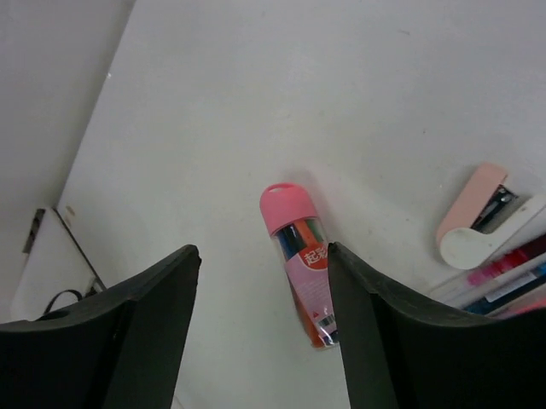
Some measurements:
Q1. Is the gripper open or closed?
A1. The gripper is open, with a gap between its two dark fingers.

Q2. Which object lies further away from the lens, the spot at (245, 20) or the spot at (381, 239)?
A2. the spot at (245, 20)

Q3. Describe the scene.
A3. Two dark gripper fingers reach in from the bottom of the view over a pale, plain surface. Between and just beyond them lies a slim item with a pink rounded end and a pink printed label. At the right edge are a small pink and white object and several slender items, some with pink or blue parts.

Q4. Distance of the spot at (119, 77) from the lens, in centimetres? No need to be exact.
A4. about 50 centimetres

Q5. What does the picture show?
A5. It shows an open gripper above a pale surface, close to a slim pink-ended item, with a few other small items at the right.

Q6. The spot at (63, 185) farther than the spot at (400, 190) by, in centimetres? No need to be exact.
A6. about 32 centimetres

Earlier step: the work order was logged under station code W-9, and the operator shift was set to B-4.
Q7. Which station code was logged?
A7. Station code W-9

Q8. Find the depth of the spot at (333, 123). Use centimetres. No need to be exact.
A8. about 29 centimetres

